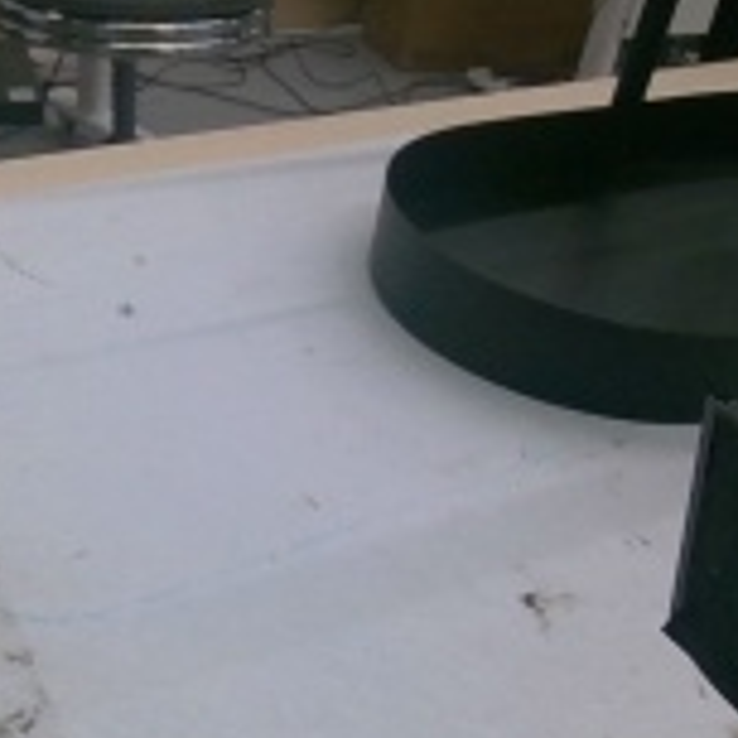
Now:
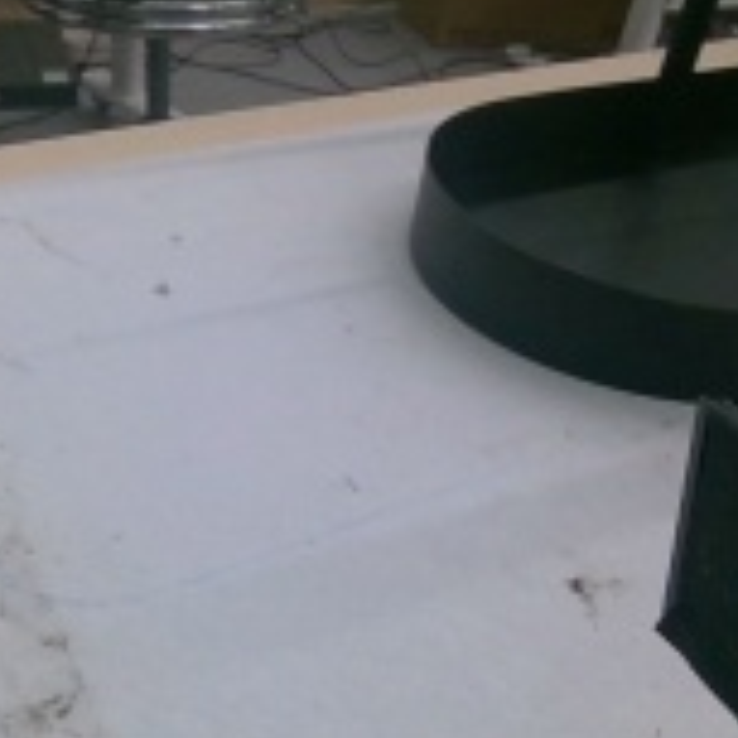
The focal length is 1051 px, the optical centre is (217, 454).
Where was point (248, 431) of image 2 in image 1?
[210, 449]
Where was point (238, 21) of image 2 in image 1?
[204, 42]
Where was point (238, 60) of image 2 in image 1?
[204, 79]
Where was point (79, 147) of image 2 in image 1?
[45, 166]
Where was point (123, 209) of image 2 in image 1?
[88, 230]
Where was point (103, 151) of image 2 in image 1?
[69, 171]
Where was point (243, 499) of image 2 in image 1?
[205, 516]
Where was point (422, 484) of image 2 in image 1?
[380, 502]
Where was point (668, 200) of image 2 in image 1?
[621, 224]
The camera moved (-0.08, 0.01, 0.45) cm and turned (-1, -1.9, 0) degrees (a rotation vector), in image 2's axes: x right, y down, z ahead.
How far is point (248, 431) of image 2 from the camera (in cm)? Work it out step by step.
Match in image 1: (210, 449)
Lens distortion: small
Corrected for the turn = (210, 449) rotated by (1, 1.9, 0) degrees = (245, 431)
Parallax in x = 245 - 248 = -3 px, too small to triangulate
Depth ≈ 28.5 cm
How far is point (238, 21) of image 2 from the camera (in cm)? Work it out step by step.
Match in image 1: (204, 42)
Lens distortion: small
Corrected for the turn = (204, 42) rotated by (1, 1.9, 0) degrees = (239, 21)
Parallax in x = 239 - 238 = 1 px, too small to triangulate
Depth ≈ 114.1 cm
